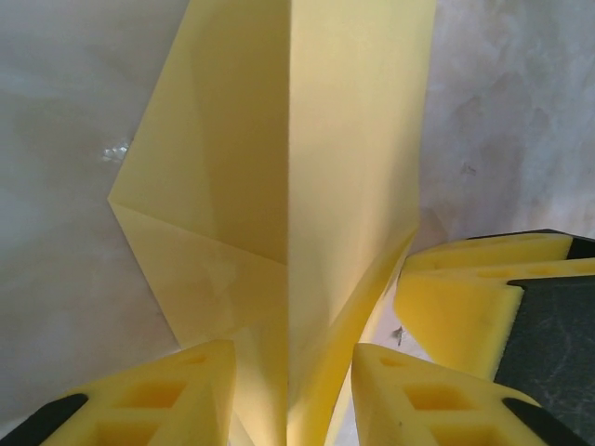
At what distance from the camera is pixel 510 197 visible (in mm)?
189

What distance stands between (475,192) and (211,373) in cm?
14.7

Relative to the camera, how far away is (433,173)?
0.489ft

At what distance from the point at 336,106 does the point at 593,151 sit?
0.232m

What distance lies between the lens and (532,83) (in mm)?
179

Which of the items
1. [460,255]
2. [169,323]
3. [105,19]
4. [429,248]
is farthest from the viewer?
[429,248]

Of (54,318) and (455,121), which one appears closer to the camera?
(54,318)

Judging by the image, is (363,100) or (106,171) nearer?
(106,171)

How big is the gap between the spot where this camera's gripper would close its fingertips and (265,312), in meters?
0.018

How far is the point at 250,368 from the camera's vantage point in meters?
0.106

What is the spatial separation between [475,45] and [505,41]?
2.4cm

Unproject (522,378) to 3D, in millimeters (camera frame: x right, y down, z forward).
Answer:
(56, 37, 88)

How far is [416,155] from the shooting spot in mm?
140

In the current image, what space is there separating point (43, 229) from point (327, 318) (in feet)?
0.256

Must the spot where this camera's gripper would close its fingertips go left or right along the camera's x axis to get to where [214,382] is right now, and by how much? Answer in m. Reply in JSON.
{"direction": "left", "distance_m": 0.017}

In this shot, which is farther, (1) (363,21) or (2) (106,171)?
(1) (363,21)

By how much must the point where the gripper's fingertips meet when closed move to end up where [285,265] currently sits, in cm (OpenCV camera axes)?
(-0.2, -2.3, 1.3)

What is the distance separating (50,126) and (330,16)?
76 mm

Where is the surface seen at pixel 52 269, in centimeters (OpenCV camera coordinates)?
(-5.3, 1.0, 8.0)

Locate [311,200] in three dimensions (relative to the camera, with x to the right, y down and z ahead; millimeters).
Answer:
(6, -8, 108)

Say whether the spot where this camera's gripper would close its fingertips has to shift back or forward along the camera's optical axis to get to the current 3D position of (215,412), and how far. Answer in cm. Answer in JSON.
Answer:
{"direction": "back", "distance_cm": 1.9}

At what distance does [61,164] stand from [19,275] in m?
0.025

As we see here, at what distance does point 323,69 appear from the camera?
4.06 inches

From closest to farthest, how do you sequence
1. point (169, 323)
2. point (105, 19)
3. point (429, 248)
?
point (105, 19)
point (169, 323)
point (429, 248)

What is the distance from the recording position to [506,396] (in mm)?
64

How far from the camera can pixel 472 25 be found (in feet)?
0.474

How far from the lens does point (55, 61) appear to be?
0.073 metres
